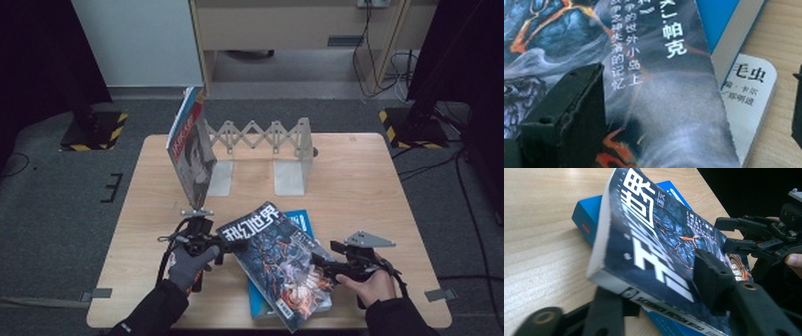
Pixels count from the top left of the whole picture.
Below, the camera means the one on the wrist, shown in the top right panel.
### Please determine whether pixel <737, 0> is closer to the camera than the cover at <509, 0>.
yes

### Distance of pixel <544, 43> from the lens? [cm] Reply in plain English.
Measured from the camera, pixel <544, 43> is 12.5 cm away.

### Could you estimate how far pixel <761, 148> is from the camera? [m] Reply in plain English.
The estimated depth of pixel <761, 148> from the camera is 0.141 m.

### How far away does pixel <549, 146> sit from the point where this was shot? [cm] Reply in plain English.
In this image, the depth of pixel <549, 146> is roughly 6.4 cm.

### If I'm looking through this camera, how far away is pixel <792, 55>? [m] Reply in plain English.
Pixel <792, 55> sits 0.161 m from the camera.

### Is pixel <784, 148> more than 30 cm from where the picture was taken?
no

